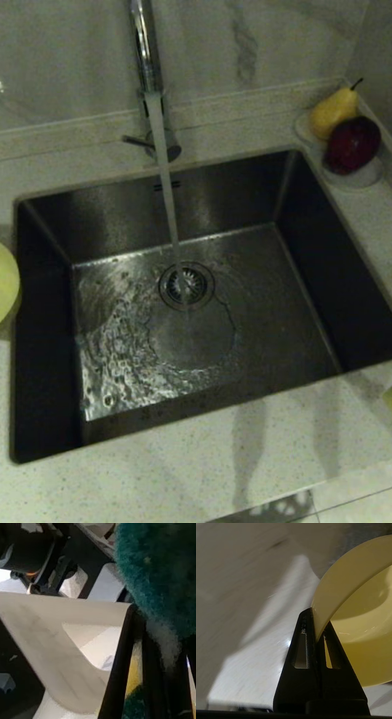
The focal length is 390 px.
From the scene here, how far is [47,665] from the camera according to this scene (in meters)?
0.272

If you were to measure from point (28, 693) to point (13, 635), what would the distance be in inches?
2.04

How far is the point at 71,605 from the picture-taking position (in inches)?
14.43

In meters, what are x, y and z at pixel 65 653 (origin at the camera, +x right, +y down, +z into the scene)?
(-0.024, 0.024, 0.294)

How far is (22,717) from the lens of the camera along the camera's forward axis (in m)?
0.251

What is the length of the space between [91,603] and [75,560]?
9.04 inches

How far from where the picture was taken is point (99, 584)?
21.77 inches

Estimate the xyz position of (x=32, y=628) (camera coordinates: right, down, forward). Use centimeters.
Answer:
(-4.9, 0.6, 30.1)

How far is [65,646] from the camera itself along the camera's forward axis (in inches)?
11.90

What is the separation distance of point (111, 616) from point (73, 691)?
0.141 m

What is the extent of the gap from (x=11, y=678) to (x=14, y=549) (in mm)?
368

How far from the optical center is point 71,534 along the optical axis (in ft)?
2.017

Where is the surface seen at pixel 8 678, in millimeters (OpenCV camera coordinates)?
(-59, 38, 262)

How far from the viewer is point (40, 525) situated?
2.075 ft

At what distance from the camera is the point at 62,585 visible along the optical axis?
2.091 feet

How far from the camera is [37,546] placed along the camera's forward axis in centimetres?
61.3
